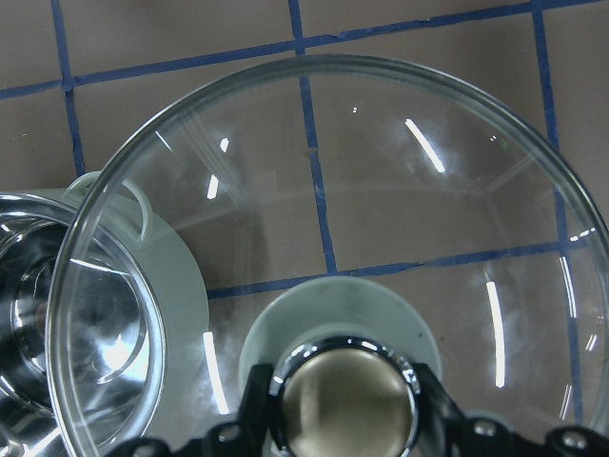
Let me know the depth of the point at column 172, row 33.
The camera is 44.8 centimetres from the point at column 172, row 33.
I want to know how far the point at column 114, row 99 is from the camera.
Roughly 45.4 centimetres.
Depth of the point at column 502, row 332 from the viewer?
About 44.9 centimetres from the camera.
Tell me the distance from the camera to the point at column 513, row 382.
45.1 centimetres from the camera.
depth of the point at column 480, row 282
The depth is 44.8 centimetres.
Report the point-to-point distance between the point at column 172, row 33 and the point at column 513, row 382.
It's about 49.6 centimetres.
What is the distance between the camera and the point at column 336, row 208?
Roughly 45.0 centimetres.
